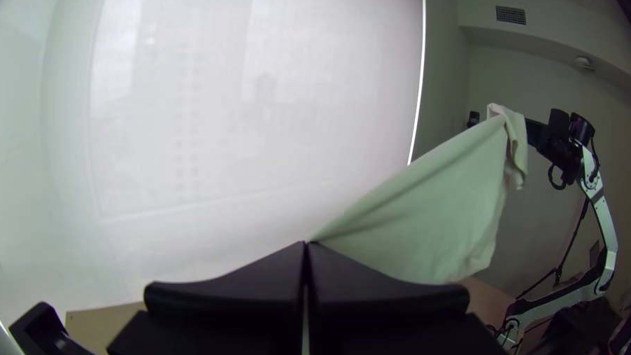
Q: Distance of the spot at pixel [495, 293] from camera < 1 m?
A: yes
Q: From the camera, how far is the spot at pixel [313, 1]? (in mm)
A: 562 mm
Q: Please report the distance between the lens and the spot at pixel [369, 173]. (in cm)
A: 94.4 cm
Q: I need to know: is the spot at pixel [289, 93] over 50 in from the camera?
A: no
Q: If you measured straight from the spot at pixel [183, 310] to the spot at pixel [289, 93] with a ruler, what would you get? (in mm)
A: 632 mm
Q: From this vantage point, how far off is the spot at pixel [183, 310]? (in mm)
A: 36 mm
